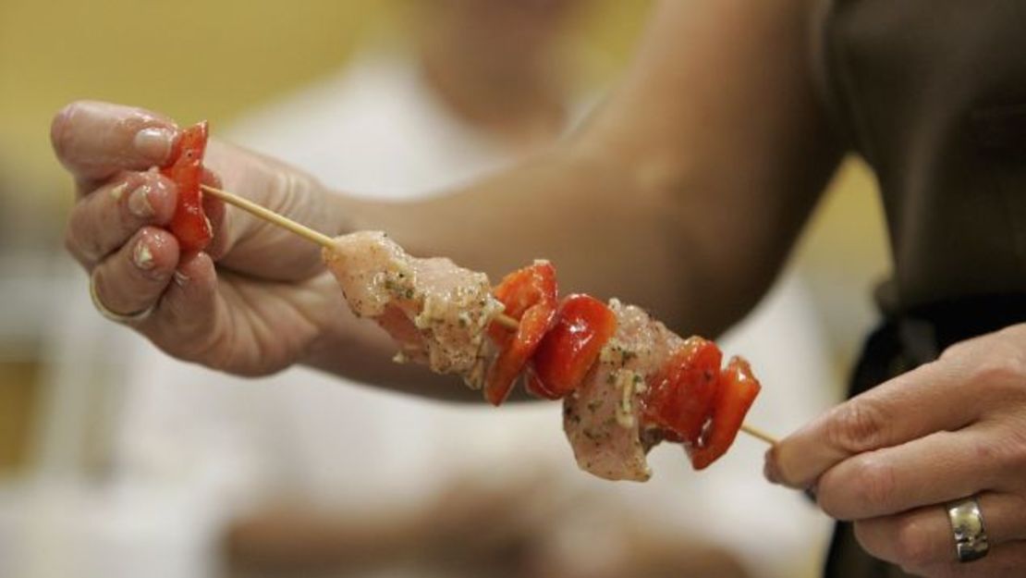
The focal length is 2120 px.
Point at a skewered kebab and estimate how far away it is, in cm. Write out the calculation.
Position in the image: (526, 337)
Opposite edges: (165, 173), (773, 439)
Apparent span = √((773 - 165)² + (439 - 173)²) = 664 px
True span ≈ 21.2 cm
Depth = focal length · true span / apparent span = 2120 · 21.2 / 664 = 67.7 cm
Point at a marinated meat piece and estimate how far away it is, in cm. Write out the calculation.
Position in the image: (417, 303)
Opposite edges: (335, 243), (486, 352)
Apparent span = √((486 - 335)² + (352 - 243)²) = 186 px
True span ≈ 5.8 cm
Depth = focal length · true span / apparent span = 2120 · 5.8 / 186 = 66.1 cm
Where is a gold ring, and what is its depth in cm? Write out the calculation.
Position in the image: (968, 529)
Opposite edges: (961, 499), (975, 559)
Apparent span = √((975 - 961)² + (559 - 499)²) = 62 px
True span ≈ 1.8 cm
Depth = focal length · true span / apparent span = 2120 · 1.8 / 62 = 61.5 cm
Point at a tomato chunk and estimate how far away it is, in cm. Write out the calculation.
Position in the image: (531, 329)
Opposite edges: (494, 404), (542, 261)
Apparent span = √((542 - 494)² + (404 - 261)²) = 151 px
True span ≈ 4.8 cm
Depth = focal length · true span / apparent span = 2120 · 4.8 / 151 = 67.4 cm
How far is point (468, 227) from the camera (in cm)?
78.1
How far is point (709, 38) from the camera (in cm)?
82.4
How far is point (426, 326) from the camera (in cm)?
66.3
